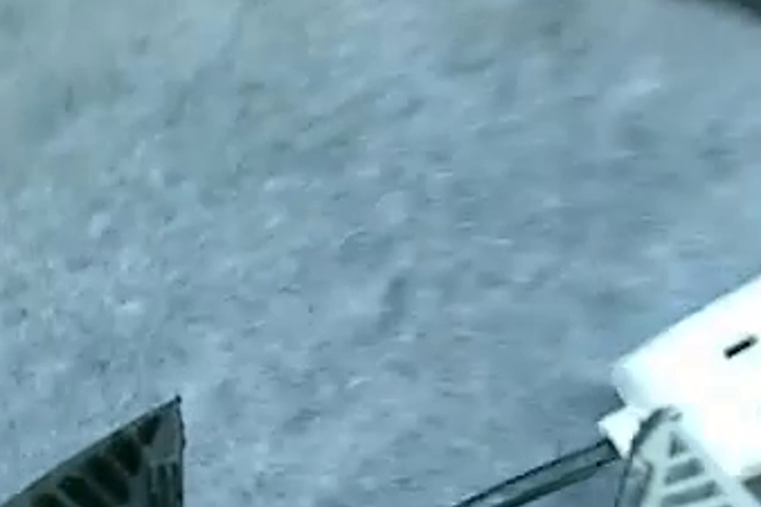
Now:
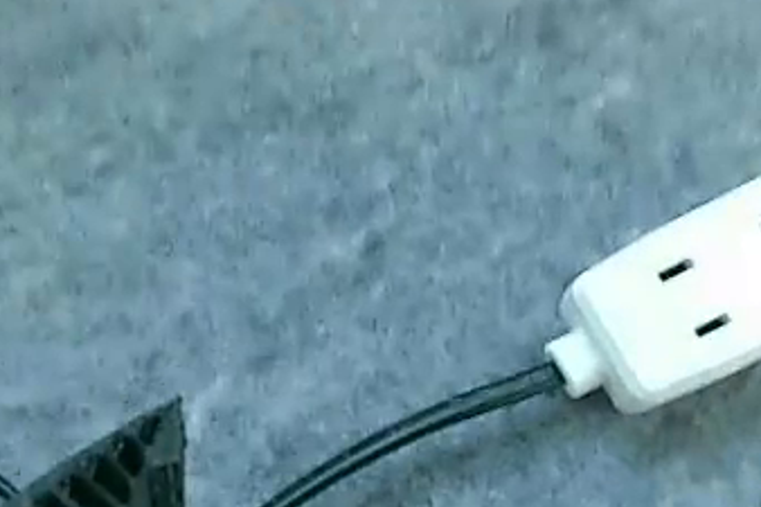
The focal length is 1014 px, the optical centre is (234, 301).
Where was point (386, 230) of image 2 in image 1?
[406, 269]
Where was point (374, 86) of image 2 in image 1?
[377, 109]
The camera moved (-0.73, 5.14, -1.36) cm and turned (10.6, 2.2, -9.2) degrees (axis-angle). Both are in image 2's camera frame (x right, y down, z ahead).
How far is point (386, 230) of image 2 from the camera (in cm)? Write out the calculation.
In image 1: (406, 269)
Lens distortion: small
Without the rotation = (406, 269) rotated by (-10.6, -2.2, 9.2) degrees = (356, 482)
Parallax in y = 482 − 230 = 252 px
Pixels from centre = 482 − 301 = 181 px
Depth = (focal length × move down − pixels from centre × move ahead) ÷ parallax = (1014 × 5.14 − 181 × (-1.36)) ÷ 252 = (5211.96 − (-246.16)) ÷ 252 = 5458.12 ÷ 252 = 21.7 cm
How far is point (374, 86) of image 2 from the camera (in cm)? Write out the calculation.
In image 1: (377, 109)
Lens distortion: small
Without the rotation = (377, 109) rotated by (-10.6, -2.2, 9.2) degrees = (349, 320)
Parallax in y = 320 − 86 = 234 px
Pixels from centre = 320 − 301 = 19 px
Depth = (focal length × move down − pixels from centre × move ahead) ÷ parallax = (1014 × 5.14 − 19 × (-1.36)) ÷ 234 = (5211.96 − (-25.84)) ÷ 234 = 5237.8 ÷ 234 = 22.4 cm
